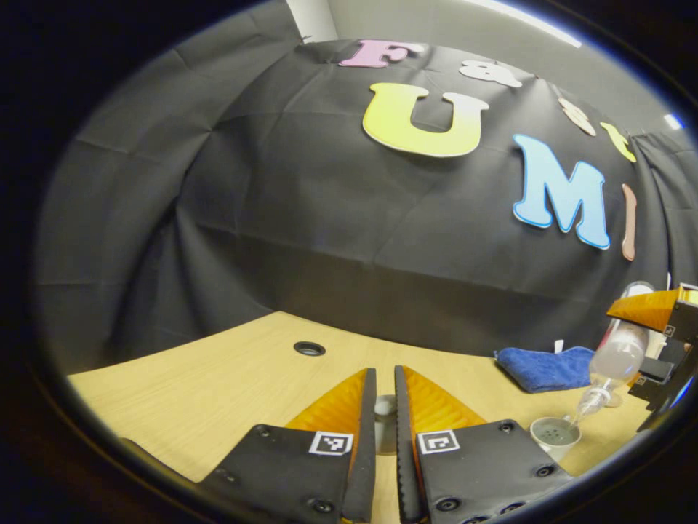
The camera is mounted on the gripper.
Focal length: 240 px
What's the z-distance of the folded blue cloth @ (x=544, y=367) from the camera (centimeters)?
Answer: 30.4 cm
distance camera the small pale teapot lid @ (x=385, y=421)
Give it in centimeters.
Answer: 8.4 cm
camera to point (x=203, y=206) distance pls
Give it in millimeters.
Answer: 557 mm
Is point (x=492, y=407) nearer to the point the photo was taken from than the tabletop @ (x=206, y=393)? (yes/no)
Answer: no
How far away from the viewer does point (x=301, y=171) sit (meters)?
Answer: 0.532 m
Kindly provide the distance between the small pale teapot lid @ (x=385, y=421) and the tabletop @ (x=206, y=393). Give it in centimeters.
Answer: 23.0 cm
